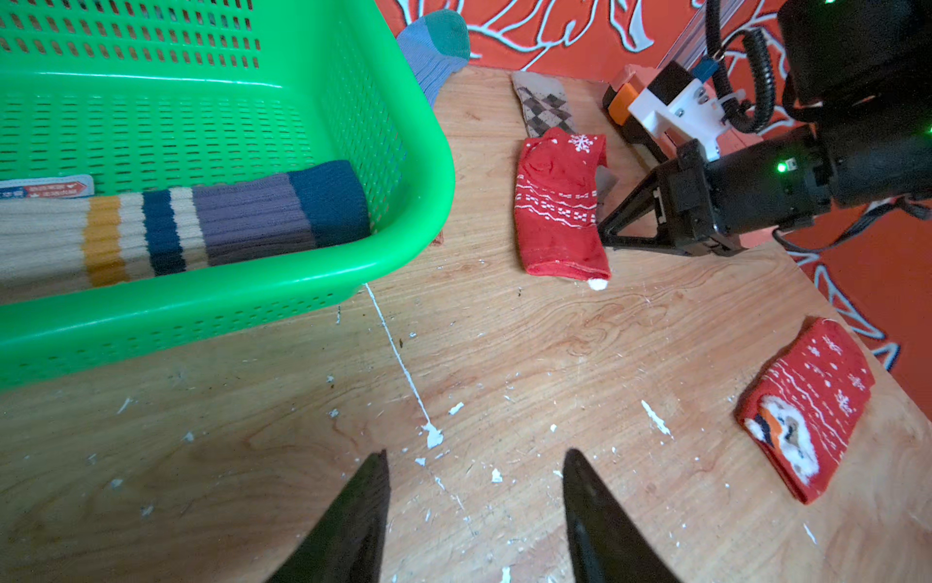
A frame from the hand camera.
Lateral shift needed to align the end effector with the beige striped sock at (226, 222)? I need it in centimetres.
14.0 cm to the left
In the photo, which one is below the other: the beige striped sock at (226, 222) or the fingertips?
the fingertips
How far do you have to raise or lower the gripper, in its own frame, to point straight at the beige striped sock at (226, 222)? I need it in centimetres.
3.2 cm up
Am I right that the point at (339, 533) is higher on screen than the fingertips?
no
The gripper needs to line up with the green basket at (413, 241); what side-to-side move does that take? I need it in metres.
0.023 m to the left
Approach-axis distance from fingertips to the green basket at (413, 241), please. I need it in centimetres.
6.3 cm
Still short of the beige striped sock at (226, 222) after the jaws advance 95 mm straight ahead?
yes
